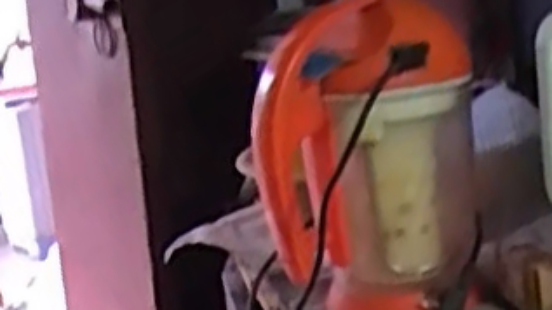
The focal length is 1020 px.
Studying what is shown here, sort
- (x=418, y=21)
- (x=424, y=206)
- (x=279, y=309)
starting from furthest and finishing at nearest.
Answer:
(x=279, y=309) → (x=424, y=206) → (x=418, y=21)

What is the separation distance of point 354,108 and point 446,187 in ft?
0.44

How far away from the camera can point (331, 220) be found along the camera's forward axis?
0.92 meters

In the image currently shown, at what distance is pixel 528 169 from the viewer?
40.02 inches

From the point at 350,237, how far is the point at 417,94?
0.15 meters

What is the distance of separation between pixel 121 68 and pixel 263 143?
2.162ft

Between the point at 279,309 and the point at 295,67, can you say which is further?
the point at 279,309

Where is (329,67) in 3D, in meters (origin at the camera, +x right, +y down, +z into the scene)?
(0.048, -0.078, 0.903)

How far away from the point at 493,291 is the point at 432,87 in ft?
0.69

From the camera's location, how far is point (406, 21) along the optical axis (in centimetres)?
86.7

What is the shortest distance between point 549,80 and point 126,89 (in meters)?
0.95

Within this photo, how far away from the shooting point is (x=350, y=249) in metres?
0.95

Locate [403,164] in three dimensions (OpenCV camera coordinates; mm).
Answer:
(115, 9, 915)

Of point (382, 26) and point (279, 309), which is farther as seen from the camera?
point (279, 309)

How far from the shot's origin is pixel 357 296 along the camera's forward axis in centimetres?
93.3

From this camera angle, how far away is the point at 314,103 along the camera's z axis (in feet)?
2.91

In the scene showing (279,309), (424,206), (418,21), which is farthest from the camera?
(279,309)

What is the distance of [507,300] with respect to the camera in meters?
0.90

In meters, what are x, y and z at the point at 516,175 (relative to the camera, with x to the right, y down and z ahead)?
(0.242, 0.020, 1.012)

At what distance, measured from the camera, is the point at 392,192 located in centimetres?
92.2

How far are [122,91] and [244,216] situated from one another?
0.37 m

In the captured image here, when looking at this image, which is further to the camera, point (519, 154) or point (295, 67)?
point (519, 154)

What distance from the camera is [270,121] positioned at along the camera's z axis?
0.93 m
